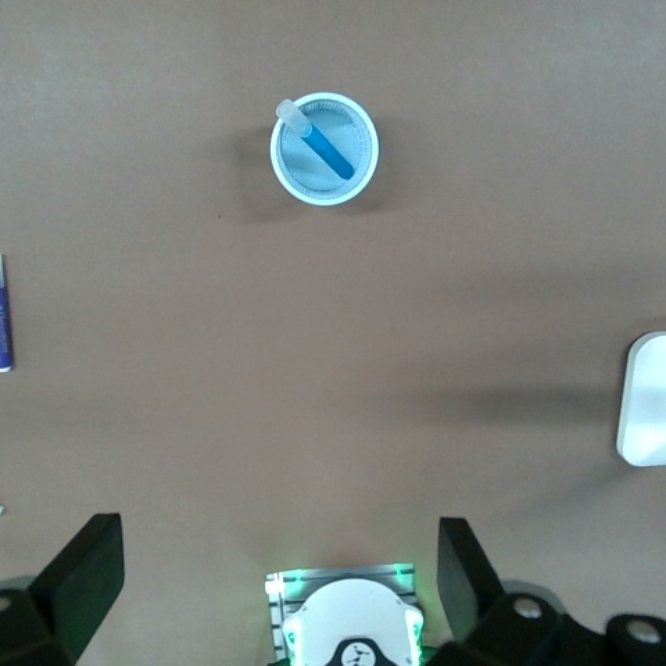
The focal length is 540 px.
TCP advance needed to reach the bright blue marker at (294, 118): 29.6 centimetres
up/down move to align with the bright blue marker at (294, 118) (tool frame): up 20.2 centimetres
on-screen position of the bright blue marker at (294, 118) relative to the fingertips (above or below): above
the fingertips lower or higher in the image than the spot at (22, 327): lower
